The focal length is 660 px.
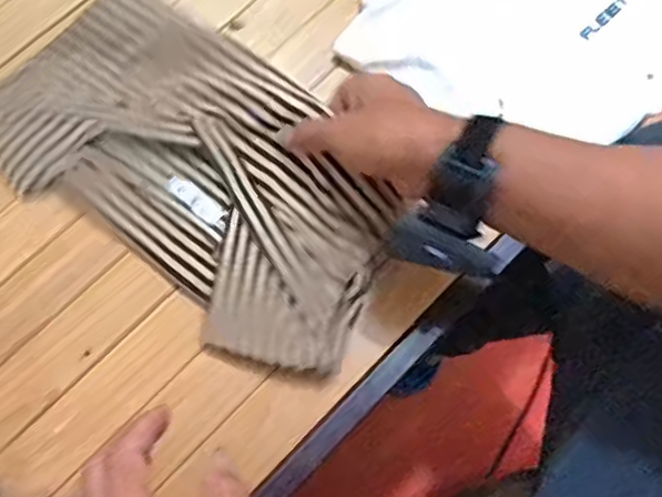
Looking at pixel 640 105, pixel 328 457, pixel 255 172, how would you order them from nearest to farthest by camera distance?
pixel 255 172 → pixel 640 105 → pixel 328 457

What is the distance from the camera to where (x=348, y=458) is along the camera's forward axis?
0.760 meters

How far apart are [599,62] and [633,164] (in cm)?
23.7

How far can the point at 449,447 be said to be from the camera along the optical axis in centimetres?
76.7

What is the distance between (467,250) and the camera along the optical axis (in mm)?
430

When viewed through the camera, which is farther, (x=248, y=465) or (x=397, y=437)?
(x=397, y=437)

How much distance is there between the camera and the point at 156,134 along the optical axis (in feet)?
1.686

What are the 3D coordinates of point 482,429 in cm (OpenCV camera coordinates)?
(17.3, 20.9, 76.5)

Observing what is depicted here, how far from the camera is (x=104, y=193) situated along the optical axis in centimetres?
50.3

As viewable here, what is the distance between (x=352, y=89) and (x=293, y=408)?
23.5 cm

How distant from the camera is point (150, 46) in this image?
21.00 inches

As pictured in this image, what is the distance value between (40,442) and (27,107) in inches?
10.49

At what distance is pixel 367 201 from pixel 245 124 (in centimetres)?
11.4

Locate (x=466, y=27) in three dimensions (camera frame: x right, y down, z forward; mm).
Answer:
(110, -183, 573)

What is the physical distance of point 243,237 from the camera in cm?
49.3

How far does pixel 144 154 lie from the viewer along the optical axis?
0.515m

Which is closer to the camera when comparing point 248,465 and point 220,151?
point 248,465

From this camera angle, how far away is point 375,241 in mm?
485

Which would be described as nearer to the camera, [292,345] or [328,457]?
[292,345]

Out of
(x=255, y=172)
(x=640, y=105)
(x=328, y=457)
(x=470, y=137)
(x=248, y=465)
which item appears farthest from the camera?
(x=328, y=457)

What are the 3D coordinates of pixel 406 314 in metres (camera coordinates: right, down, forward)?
(0.055, 0.049, 0.489)

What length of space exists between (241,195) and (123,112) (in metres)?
0.120

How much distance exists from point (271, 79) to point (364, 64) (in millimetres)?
88
